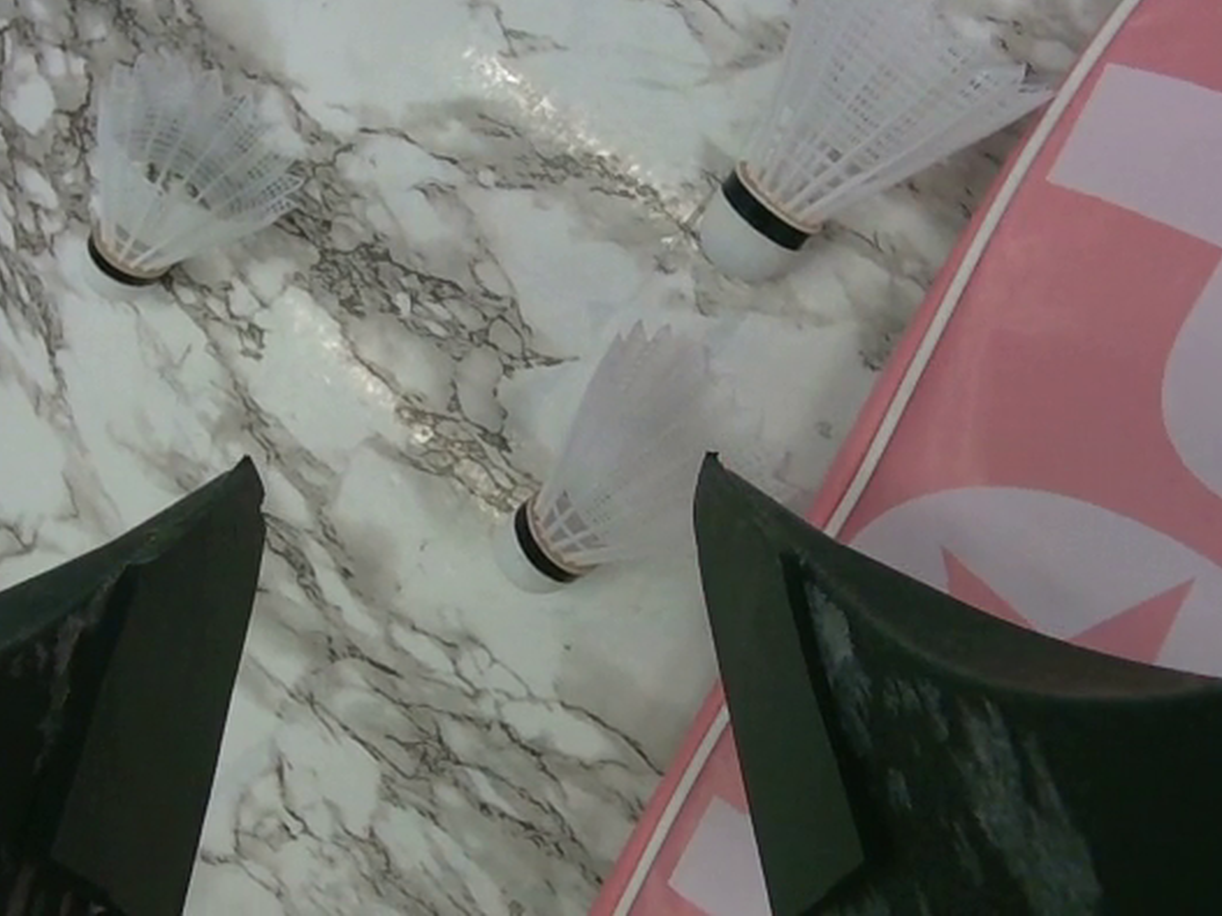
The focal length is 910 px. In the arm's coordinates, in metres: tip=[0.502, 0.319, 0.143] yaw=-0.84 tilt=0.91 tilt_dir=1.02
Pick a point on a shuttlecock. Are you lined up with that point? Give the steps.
Shuttlecock: at (606, 458)
Going straight down, the gripper lands at: (635, 427)
Offset right in the image ≈ -0.009 m
Offset up in the image ≈ -0.009 m
Image right, in the arm's axes = (cos(yaw), sin(yaw)) = (cos(-0.84), sin(-0.84)) = (0.667, -0.745)
Image up, in the arm's axes = (-sin(yaw), cos(yaw)) = (0.745, 0.667)
Move = offset right · image right + offset up · image up = -0.009 · (0.667, -0.745) + (-0.009) · (0.745, 0.667) = (-0.013, 0.001) m
Goal = tip + move = (0.502, 0.319) + (-0.013, 0.001) = (0.489, 0.320) m
Length of the move = √((-0.013)² + 0.001²) = 0.013 m
Lined up (within 0.02 m)? 0.013 < 0.02, so yes
